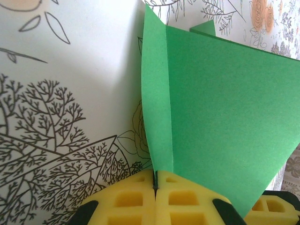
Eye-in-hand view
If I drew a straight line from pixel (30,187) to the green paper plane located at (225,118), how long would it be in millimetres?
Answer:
89
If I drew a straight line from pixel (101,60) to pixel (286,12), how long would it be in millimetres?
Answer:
313
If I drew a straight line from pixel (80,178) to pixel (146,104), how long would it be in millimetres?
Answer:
43
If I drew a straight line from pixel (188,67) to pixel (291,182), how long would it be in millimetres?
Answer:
688
